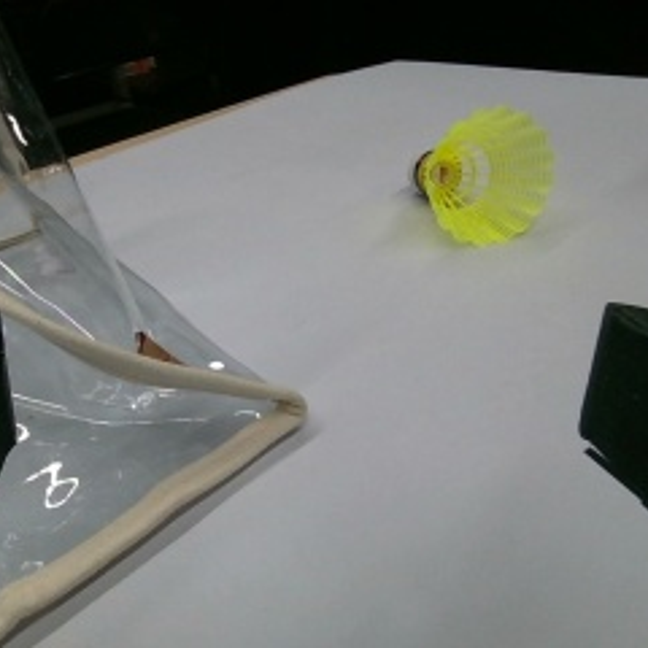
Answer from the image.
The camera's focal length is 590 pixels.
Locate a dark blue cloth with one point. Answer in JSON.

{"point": null}

Find a shuttlecock and give the pixel. Answer in JSON.

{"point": [492, 176]}

